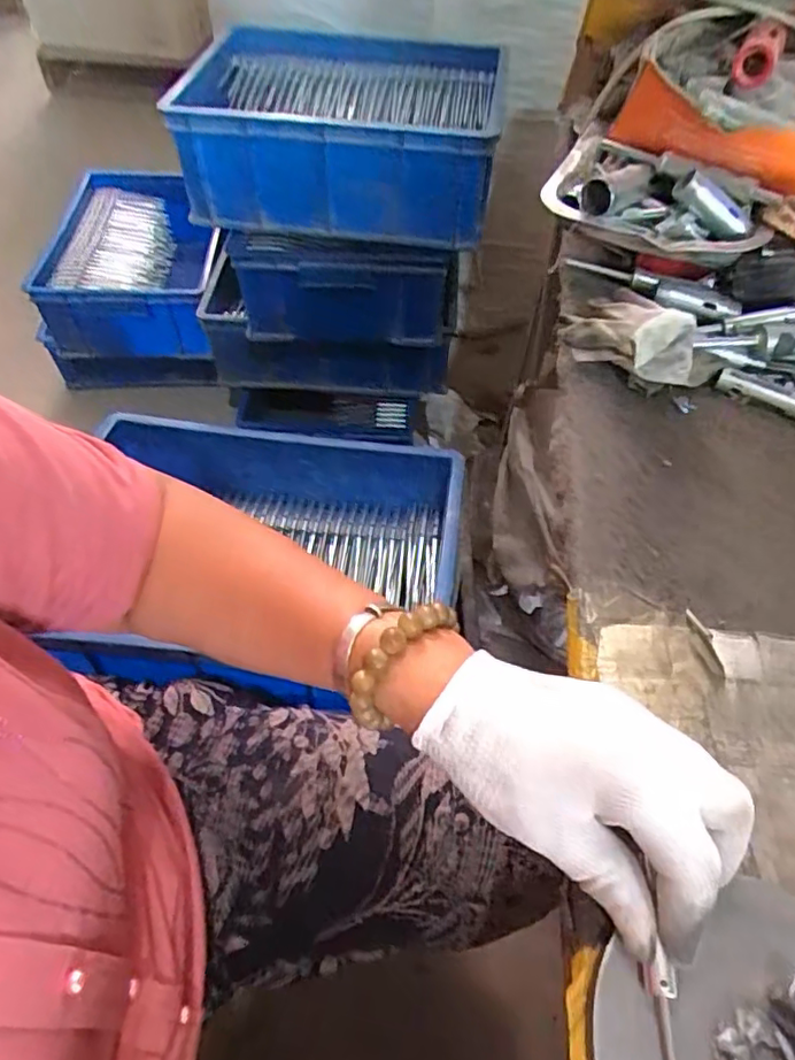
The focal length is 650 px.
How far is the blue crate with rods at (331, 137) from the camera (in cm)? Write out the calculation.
Edges: (159, 109), (499, 137)
Real size ≈ 45.7 cm
Apparent size = √((499 - 159)² + (137 - 109)²) = 341 px
Distance = focal length · real size / apparent size = 650 · 45.7 / 341 = 87.1 cm
